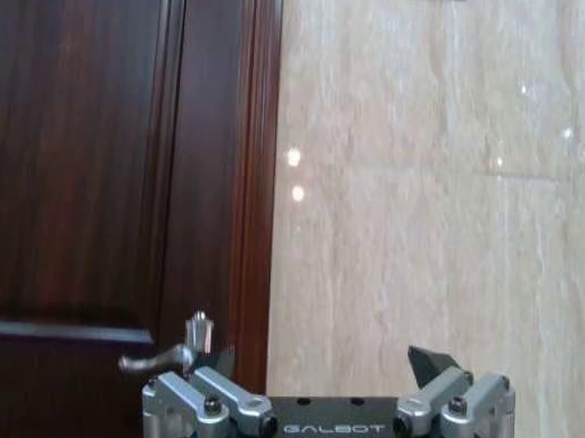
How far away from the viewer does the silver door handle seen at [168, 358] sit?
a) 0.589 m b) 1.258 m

a

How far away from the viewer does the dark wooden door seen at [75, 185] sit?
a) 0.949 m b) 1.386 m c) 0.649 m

c

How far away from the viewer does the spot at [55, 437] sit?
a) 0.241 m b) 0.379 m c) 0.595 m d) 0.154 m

c

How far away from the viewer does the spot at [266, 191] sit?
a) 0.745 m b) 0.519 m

b

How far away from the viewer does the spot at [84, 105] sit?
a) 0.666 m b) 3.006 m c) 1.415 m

a

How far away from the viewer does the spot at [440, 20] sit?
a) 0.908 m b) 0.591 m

b

